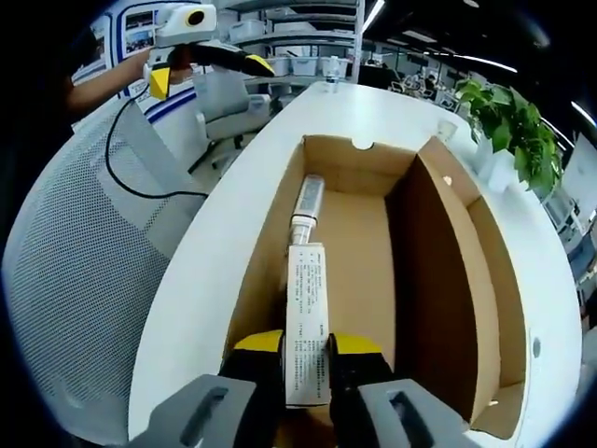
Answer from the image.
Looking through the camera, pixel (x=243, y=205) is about 27.2cm away.
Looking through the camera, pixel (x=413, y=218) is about 20.8cm away.
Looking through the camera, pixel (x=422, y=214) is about 19.1cm away.
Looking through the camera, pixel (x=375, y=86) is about 181.9cm away.
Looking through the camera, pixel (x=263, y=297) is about 14.4cm away.
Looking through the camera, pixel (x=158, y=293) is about 18.6cm away.
